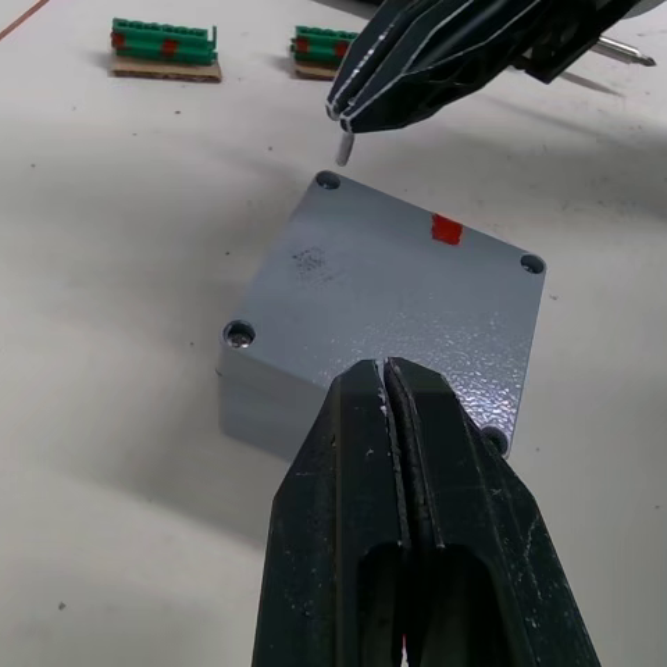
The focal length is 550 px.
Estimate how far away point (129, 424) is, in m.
0.17
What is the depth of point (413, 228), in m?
0.16
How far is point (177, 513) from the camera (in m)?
0.16
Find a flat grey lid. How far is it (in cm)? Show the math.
Location: (406, 299)
Opposite edges: (265, 259), (530, 348)
Size in the image = sqrt((530 - 265)^2 + (348 - 259)^2) = 280 px
Actual size ≈ 7.5 cm
Distance = focal length * actual size / size in the image = 550 * 7.5 / 280 = 14.7 cm
